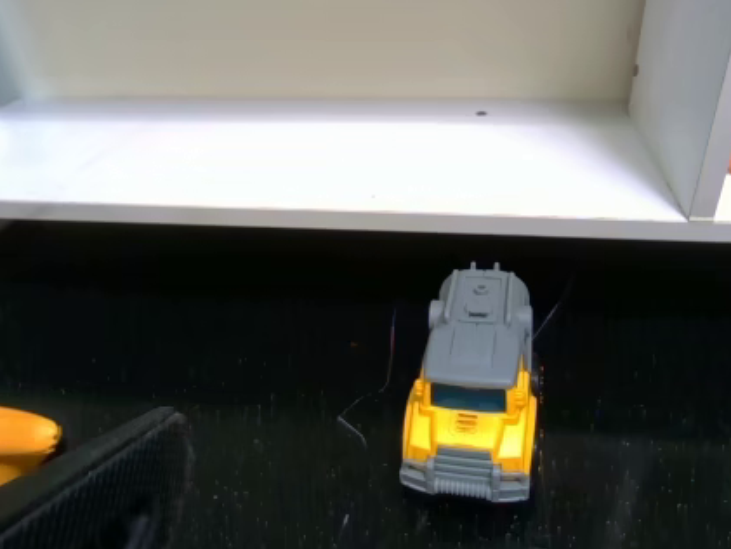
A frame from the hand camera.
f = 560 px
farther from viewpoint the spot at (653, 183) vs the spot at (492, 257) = The spot at (492, 257)
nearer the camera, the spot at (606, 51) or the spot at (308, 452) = The spot at (308, 452)
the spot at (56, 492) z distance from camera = 7.5 centimeters
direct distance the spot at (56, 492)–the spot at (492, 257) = 39.0 centimeters
